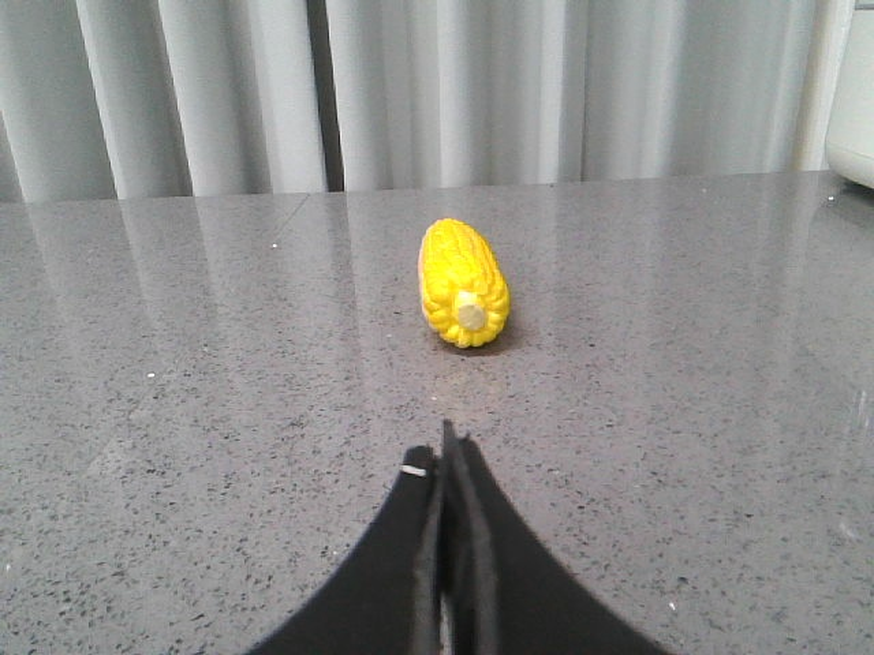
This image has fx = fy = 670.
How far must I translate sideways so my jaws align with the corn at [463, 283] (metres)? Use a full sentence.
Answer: The side-to-side move that centers the gripper on the corn at [463, 283] is 0.012m to the right.
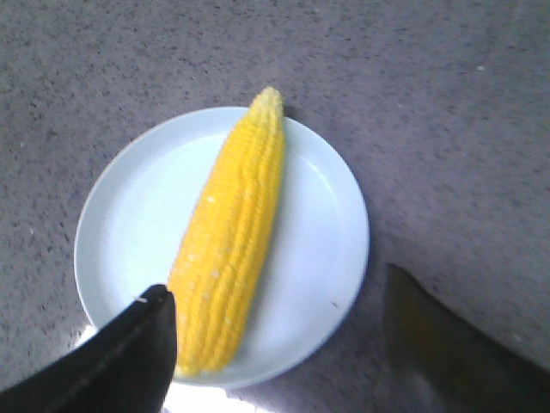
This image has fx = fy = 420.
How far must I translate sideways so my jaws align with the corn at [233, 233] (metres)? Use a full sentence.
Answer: The side-to-side move that centers the gripper on the corn at [233, 233] is 0.026m to the left.
